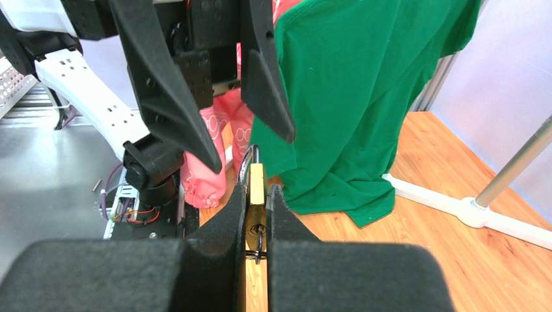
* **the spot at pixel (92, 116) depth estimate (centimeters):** 43.0
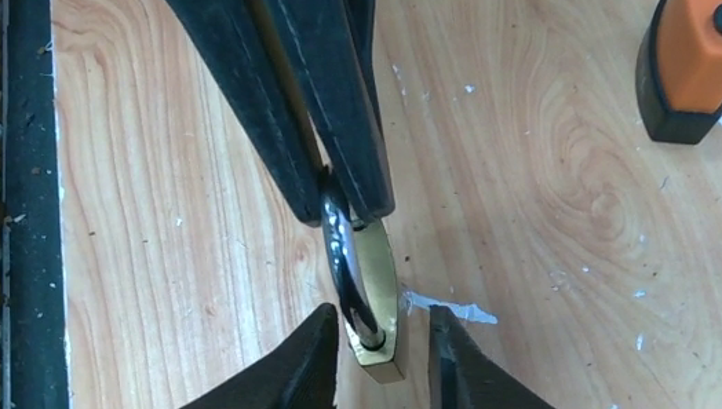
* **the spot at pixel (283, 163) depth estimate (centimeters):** 9.4
